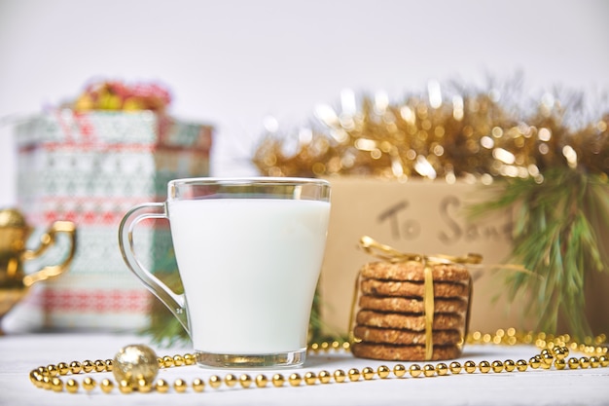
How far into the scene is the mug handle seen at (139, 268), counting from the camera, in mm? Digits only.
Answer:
730
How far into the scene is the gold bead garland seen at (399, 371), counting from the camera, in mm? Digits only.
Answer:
691
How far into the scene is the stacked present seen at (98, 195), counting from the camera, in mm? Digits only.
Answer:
946
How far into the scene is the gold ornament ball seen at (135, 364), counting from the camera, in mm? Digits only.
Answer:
644
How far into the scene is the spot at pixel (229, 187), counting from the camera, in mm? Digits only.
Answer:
698
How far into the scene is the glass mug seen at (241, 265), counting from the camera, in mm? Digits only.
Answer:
694
